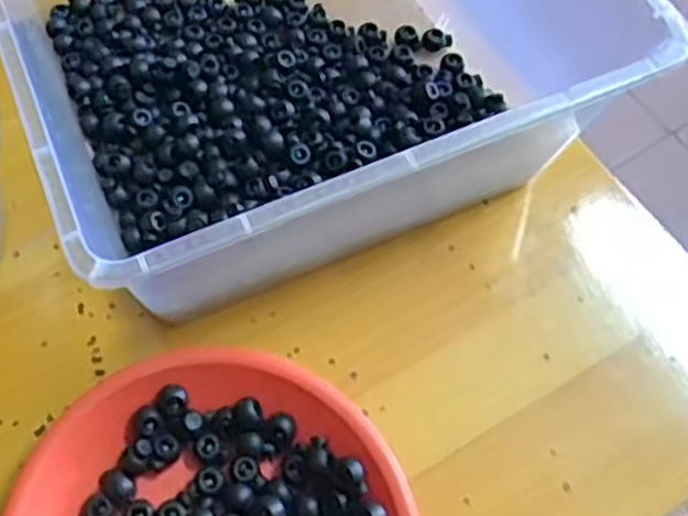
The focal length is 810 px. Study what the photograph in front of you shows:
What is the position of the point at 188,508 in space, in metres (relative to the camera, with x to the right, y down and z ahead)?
(-0.079, 0.124, 0.418)

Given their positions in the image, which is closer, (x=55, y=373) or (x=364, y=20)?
(x=55, y=373)

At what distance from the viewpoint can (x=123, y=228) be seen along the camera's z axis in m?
0.47

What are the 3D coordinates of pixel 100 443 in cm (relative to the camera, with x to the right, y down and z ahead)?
(-12.7, 9.6, 42.3)

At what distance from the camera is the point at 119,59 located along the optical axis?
500 mm

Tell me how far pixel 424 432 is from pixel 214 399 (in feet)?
0.37

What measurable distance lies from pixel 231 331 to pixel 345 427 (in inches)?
3.41

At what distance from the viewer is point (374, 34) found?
0.53 m

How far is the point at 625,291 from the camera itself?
0.49 meters

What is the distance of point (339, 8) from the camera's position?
1.799ft

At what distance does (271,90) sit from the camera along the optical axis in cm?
50.3

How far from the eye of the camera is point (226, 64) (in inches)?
20.18

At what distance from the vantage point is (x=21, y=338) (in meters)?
0.45

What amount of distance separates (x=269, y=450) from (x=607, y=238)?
23.2 centimetres

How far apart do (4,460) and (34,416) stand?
0.086 feet

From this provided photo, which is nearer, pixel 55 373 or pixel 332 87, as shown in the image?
pixel 55 373

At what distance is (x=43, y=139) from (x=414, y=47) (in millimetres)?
275

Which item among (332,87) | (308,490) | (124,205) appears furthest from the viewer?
(332,87)

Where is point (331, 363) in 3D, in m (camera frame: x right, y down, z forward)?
(-0.008, 0.057, 0.463)

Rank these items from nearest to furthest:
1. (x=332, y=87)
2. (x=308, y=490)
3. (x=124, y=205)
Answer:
(x=308, y=490) → (x=124, y=205) → (x=332, y=87)

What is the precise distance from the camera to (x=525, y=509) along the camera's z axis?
443mm

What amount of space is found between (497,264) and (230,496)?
199 mm

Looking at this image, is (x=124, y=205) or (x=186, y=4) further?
(x=186, y=4)
